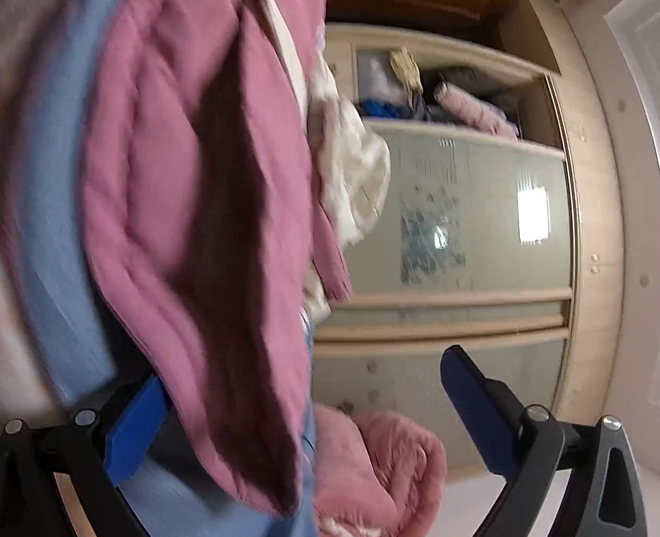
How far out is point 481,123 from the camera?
134.7cm

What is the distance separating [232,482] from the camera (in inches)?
4.17

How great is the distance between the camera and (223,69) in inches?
4.28

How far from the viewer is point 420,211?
1.289 metres

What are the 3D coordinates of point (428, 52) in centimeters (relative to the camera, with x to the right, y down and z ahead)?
(55.2, -116.6, 132.3)

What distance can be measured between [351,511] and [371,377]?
708 mm

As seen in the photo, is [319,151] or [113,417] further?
[319,151]

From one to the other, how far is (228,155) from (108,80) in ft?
0.200

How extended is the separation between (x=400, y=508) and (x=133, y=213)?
1094mm

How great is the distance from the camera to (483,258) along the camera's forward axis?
4.280 ft

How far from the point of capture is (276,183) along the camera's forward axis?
13.2 centimetres

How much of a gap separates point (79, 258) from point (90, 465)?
0.059 meters

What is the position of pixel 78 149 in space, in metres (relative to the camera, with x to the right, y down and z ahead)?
(-0.075, -0.036, 0.064)

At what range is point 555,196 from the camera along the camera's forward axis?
1305mm

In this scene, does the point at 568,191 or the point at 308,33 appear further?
the point at 568,191

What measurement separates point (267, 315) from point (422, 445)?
37.90 inches

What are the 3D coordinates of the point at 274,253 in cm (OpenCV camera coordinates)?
(-2.2, -0.6, 12.3)

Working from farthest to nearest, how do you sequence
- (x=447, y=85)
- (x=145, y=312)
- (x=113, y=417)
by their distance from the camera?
(x=447, y=85), (x=145, y=312), (x=113, y=417)

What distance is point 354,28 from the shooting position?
1.203 metres

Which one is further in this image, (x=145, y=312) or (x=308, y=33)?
(x=308, y=33)

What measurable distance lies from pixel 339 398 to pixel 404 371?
1.026 ft

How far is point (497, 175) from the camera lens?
1295 mm

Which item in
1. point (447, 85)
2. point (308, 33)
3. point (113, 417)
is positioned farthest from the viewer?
point (447, 85)
